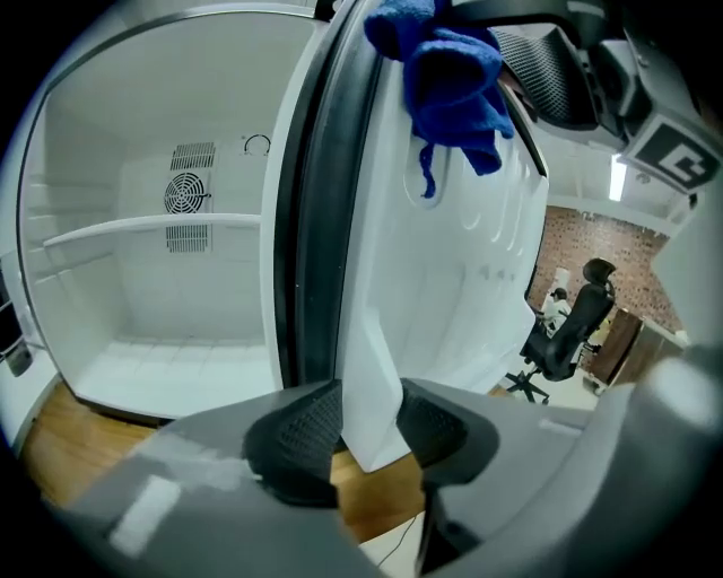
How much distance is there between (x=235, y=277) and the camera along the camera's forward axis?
27.1 centimetres

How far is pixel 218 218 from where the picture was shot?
0.734ft

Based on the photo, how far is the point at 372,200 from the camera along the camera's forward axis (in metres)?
0.084

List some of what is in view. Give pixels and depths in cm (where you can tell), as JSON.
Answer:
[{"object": "cloth", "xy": [452, 80]}, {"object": "white door liner", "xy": [452, 261], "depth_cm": 14.3}]

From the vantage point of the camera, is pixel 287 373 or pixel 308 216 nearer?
pixel 308 216

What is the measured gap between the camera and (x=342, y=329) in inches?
3.94

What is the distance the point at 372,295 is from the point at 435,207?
0.082 m

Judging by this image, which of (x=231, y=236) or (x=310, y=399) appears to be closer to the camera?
(x=310, y=399)

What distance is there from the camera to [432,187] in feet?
0.362

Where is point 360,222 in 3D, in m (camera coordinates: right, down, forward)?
(-0.003, -0.036, 0.083)

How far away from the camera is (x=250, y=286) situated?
0.941 feet

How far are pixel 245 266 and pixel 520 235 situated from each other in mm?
470

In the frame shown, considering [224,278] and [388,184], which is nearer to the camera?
[388,184]

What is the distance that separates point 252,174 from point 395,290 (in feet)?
1.014

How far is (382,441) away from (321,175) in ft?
0.530

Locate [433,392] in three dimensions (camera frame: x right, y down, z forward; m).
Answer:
(0.035, 0.053, 0.082)

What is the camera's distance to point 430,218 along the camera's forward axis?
124mm

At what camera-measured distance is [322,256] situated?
7.8cm
